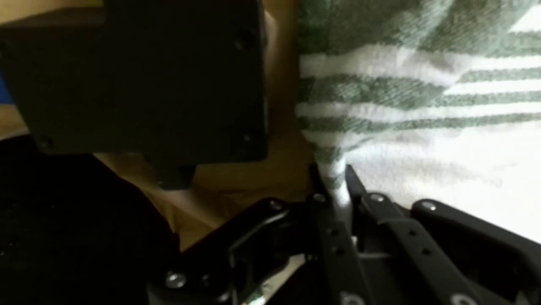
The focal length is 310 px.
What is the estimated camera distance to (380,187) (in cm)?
16.8

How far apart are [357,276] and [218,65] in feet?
0.246

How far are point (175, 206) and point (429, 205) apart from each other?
0.407 feet

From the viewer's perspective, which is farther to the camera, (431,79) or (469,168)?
(469,168)

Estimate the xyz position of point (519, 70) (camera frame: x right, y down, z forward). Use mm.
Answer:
(119, -40, 150)

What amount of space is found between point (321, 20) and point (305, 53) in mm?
15

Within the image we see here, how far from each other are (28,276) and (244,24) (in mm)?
205

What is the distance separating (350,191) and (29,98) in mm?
128

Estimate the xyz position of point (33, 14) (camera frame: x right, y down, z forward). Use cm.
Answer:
(-9.7, -5.6, 12.6)

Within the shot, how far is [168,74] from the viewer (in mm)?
102

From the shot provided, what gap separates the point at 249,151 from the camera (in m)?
0.121

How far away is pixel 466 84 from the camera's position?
15.0 centimetres

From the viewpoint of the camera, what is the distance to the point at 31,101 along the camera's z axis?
0.104 metres

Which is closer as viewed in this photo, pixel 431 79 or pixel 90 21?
pixel 90 21

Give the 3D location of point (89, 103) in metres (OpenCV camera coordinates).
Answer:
(-0.063, -0.017, 0.106)

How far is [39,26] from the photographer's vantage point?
9.2cm

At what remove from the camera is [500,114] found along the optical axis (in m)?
0.160

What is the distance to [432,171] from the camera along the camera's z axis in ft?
0.552

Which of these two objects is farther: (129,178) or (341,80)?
(129,178)

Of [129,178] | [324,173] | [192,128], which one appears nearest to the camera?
[192,128]

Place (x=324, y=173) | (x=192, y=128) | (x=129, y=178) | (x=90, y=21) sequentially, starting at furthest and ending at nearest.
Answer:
(x=129, y=178)
(x=324, y=173)
(x=192, y=128)
(x=90, y=21)

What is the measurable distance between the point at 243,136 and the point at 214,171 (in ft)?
0.216

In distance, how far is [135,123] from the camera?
112 millimetres
